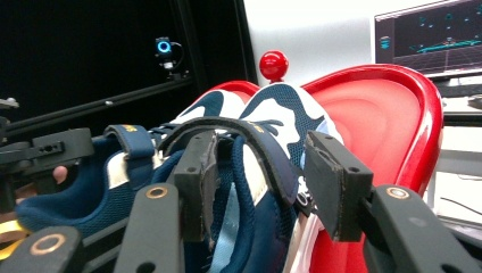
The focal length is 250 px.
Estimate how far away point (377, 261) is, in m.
0.065
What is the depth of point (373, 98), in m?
0.211
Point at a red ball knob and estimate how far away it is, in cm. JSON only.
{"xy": [274, 64], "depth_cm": 26.1}
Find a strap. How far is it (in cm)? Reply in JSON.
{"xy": [256, 141], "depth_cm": 11.4}
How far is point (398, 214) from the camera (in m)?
0.059
